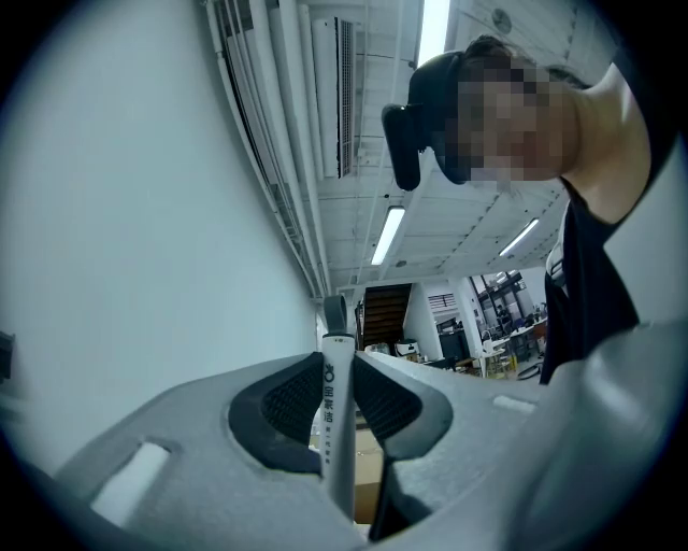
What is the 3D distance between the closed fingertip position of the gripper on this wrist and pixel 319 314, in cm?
467.0

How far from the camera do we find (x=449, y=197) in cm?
194.3

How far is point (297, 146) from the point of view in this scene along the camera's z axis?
3.660 ft

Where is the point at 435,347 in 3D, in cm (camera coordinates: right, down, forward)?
(204.8, 155.2, 294.4)

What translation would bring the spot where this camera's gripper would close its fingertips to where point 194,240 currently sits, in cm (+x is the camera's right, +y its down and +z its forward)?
(-69.7, -21.0, 51.1)

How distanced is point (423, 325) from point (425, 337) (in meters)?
0.283

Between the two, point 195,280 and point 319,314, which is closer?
point 195,280

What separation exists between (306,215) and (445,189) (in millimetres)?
1914

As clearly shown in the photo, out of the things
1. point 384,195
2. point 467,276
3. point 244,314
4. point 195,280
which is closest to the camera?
point 195,280

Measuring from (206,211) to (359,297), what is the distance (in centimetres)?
395.1

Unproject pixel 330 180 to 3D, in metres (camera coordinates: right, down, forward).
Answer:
(-0.087, -1.062, 1.711)

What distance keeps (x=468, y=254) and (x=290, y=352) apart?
422.8 centimetres

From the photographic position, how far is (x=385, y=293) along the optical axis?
412.7 cm

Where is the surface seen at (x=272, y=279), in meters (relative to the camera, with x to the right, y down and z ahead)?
(-0.689, 0.064, 1.641)

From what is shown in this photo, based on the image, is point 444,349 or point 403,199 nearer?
point 403,199

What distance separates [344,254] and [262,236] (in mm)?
1771

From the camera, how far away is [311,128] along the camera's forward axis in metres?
1.003

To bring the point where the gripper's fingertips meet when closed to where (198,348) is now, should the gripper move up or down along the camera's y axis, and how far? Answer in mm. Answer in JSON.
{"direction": "down", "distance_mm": 289}

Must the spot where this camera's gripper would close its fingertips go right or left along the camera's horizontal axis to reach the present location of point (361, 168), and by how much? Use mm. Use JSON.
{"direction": "right", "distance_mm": 252}

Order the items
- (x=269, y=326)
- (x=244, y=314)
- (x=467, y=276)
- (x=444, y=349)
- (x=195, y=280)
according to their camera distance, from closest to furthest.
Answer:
(x=195, y=280) < (x=244, y=314) < (x=269, y=326) < (x=444, y=349) < (x=467, y=276)

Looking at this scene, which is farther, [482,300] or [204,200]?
[482,300]

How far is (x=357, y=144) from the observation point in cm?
136.3

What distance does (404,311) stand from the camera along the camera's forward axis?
4428 millimetres

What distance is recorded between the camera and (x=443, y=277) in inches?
145.79

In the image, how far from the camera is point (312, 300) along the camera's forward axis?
3909 millimetres

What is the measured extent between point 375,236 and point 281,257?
1552mm

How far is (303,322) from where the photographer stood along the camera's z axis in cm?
285.4
